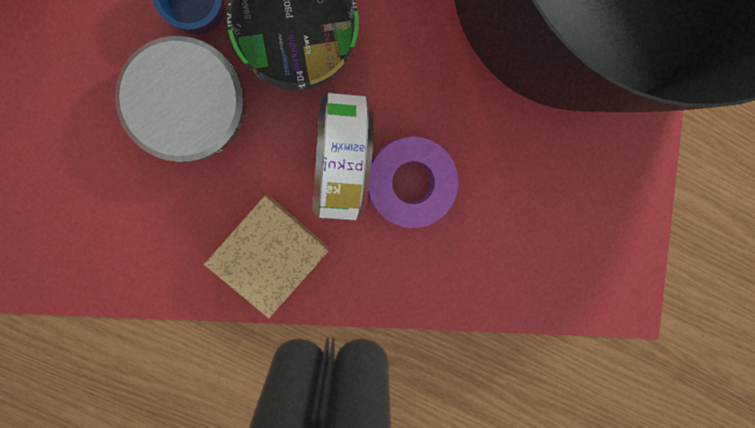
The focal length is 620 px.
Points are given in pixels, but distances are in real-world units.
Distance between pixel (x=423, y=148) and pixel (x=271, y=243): 13 cm
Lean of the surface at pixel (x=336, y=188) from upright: 62°
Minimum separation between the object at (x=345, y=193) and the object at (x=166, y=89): 5 cm
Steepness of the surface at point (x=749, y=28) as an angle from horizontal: 86°
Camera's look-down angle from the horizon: 82°
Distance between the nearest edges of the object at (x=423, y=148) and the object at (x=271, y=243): 5 cm
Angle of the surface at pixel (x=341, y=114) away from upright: 51°
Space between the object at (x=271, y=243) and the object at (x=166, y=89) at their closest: 4 cm
